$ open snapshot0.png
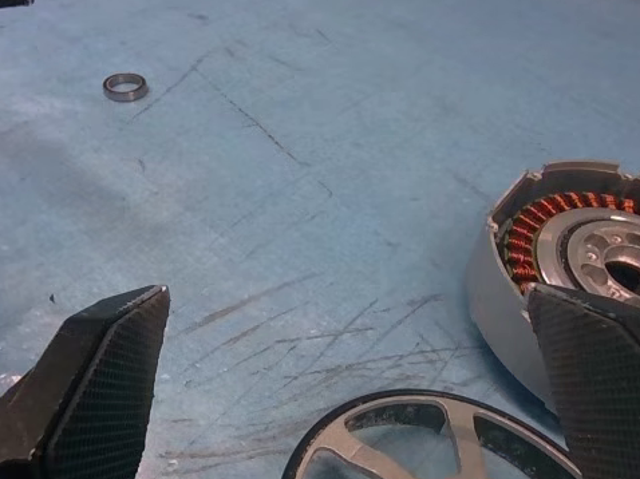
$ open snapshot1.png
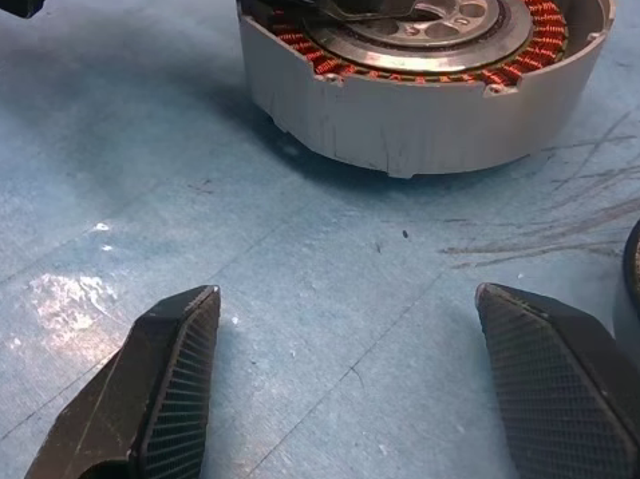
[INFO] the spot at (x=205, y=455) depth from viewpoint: 9.9 centimetres
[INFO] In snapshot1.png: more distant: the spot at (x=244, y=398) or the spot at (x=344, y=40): The spot at (x=344, y=40)
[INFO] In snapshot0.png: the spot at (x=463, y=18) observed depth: 34.6 centimetres
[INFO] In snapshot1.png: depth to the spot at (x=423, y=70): 13.1 centimetres
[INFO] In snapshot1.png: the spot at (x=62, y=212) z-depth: 13.8 centimetres
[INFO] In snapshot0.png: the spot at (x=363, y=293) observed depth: 18.1 centimetres
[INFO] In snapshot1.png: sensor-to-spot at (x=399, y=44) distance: 13.5 centimetres
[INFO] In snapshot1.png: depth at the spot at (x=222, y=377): 10.9 centimetres
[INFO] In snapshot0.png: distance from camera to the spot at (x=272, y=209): 20.4 centimetres
